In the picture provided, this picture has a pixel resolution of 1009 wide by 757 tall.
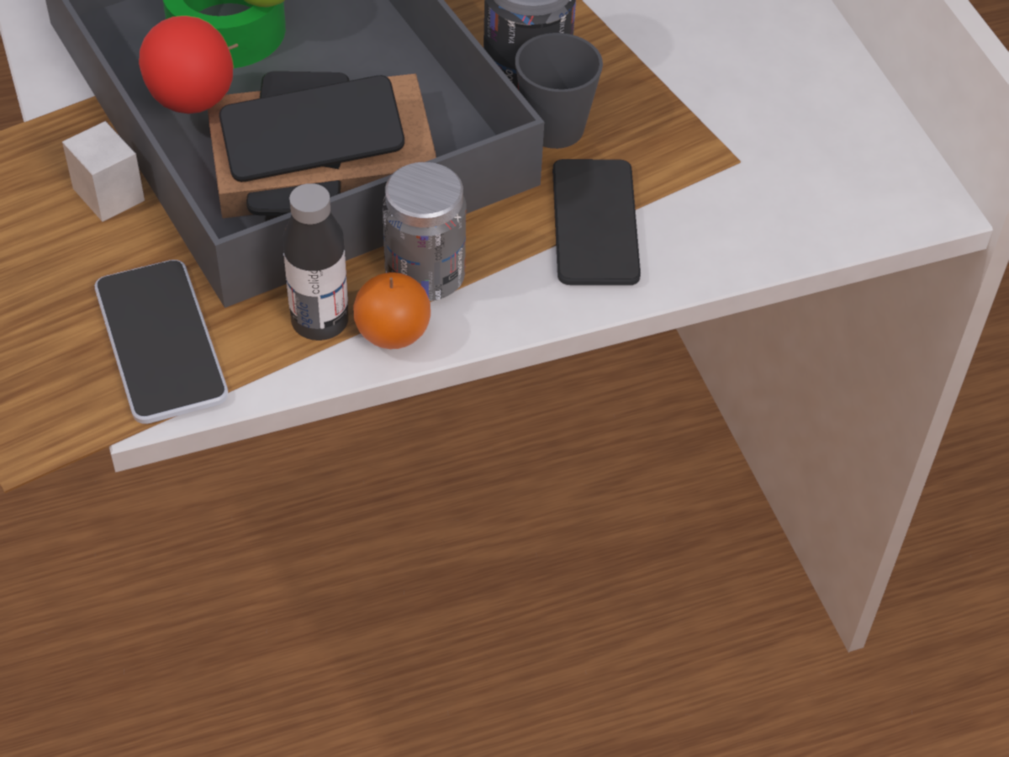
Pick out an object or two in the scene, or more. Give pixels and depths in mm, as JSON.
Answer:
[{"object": "jar", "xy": [425, 227], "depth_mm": 1381}, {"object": "cup", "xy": [559, 71], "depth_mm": 1570}]

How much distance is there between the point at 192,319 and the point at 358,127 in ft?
0.728

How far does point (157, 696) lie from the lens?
201.9 centimetres

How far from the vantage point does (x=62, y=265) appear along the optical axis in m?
1.464

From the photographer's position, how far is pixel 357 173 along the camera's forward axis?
4.898 ft

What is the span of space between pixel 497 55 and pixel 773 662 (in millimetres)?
858

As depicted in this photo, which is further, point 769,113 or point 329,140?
point 769,113

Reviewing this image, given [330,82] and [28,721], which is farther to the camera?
[28,721]

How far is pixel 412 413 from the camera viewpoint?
2283 millimetres

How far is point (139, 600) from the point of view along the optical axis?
2097 mm

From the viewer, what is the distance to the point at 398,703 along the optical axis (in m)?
2.022

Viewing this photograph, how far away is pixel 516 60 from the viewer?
152.2 cm

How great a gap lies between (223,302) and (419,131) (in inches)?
9.28

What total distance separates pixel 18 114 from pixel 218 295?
4.269ft

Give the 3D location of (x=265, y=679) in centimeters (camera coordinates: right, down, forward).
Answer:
(-27.7, 34.8, 203.7)

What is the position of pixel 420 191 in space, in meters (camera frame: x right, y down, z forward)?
(-0.066, -0.147, 1.384)

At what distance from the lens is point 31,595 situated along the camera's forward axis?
6.882ft

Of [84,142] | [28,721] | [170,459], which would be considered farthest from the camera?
[170,459]
